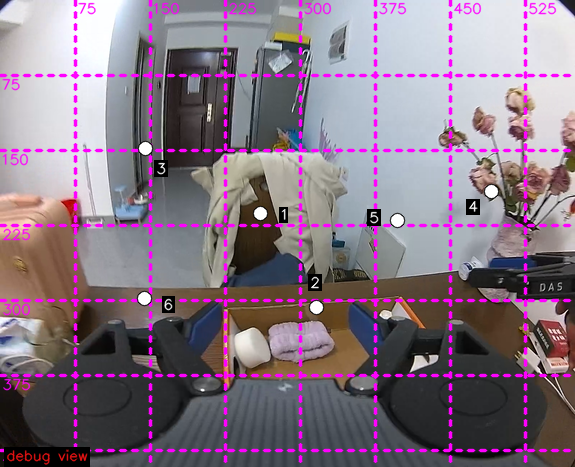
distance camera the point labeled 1 104.0 centimetres
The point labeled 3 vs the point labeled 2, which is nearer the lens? the point labeled 2
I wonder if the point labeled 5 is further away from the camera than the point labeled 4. yes
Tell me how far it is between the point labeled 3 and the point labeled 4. 392.5 centimetres
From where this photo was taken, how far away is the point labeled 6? 50.0 centimetres
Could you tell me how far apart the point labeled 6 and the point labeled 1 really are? 61.7 centimetres
